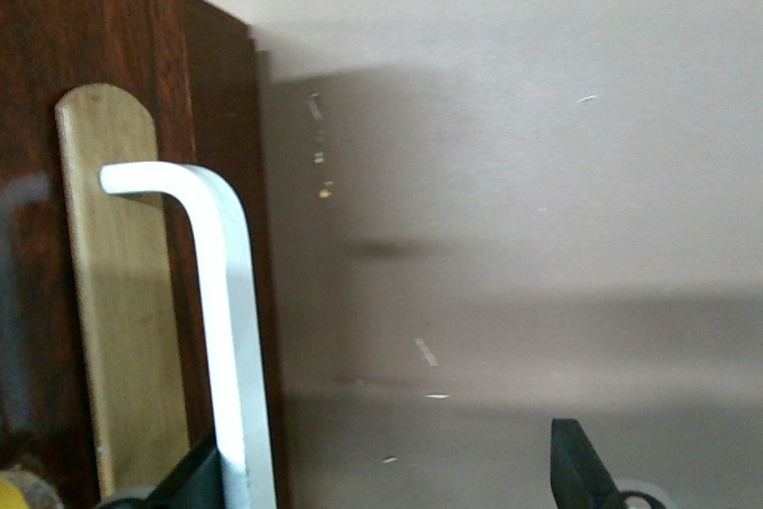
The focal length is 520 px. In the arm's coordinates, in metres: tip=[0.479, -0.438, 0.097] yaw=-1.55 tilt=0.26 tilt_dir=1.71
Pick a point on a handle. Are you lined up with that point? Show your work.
Handle: pixel (215, 211)
Going straight down, the gripper lands at: (463, 334)
Gap right in the image ≈ -0.031 m
Gap up in the image ≈ 0.074 m
Image right, in the arm's axes = (cos(yaw), sin(yaw)) = (cos(-1.55), sin(-1.55)) = (0.021, -1.000)
Image up, in the arm's axes = (-sin(yaw), cos(yaw)) = (1.000, 0.021)
Move = gap right × image right + gap up × image up = -0.031 × (0.021, -1.000) + 0.074 × (1.000, 0.021) = (0.073, 0.033) m
Goal = tip + move = (0.479, -0.438) + (0.073, 0.033) = (0.552, -0.405) m
Distance to move = √(0.073² + 0.033²) = 0.080 m
Lined up (within 0.02 m)? 0.080 ≥ 0.02, so no
